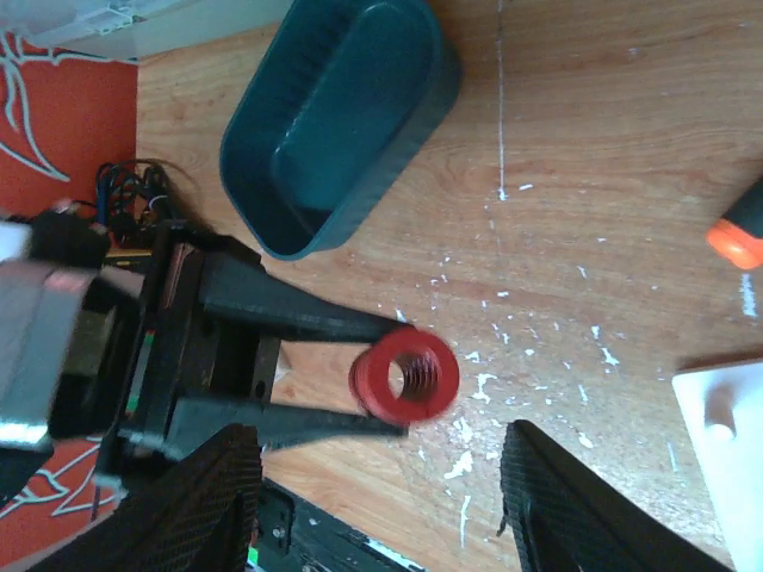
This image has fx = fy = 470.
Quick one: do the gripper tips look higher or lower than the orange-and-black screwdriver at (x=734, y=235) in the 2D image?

lower

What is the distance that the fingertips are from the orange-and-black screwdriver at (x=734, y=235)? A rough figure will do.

26 centimeters

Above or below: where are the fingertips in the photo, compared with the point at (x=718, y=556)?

above

